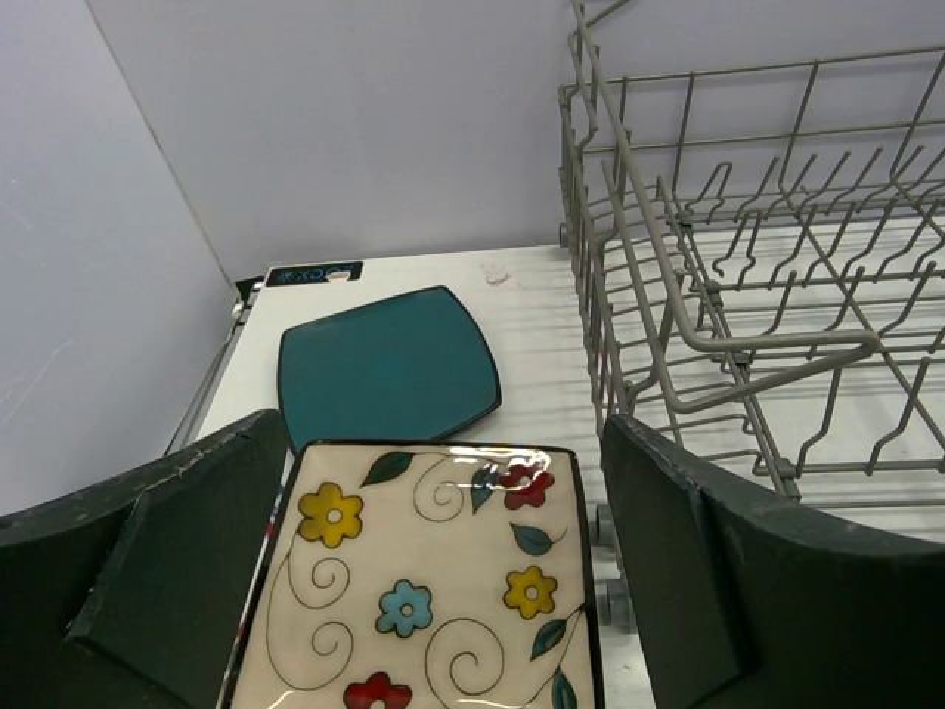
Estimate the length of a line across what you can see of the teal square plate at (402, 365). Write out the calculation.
Physical size: about 18.6 cm
Edges: (279, 405), (488, 347)
Apparent size = sqrt((488 - 279)^2 + (405 - 347)^2) = 217 px
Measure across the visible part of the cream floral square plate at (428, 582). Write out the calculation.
Physical size: about 20.9 cm
Edges: (266, 576), (591, 576)
Apparent size = 591 - 266 = 325 px
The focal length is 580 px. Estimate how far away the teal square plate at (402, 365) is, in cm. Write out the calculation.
Distance = focal length * physical size / apparent size = 580 * 18.6 / 217 = 49.7 cm
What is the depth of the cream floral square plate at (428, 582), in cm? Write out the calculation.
Distance = focal length * physical size / apparent size = 580 * 20.9 / 325 = 37.3 cm
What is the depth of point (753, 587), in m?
0.071
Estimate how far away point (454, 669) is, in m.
0.335
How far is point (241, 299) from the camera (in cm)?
69.1
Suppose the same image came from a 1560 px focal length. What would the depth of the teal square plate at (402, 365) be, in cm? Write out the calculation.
Distance = focal length * physical size / apparent size = 1560 * 18.6 / 217 = 133.7 cm
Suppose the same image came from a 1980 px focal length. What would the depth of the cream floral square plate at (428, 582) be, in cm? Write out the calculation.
Distance = focal length * physical size / apparent size = 1980 * 20.9 / 325 = 127.3 cm
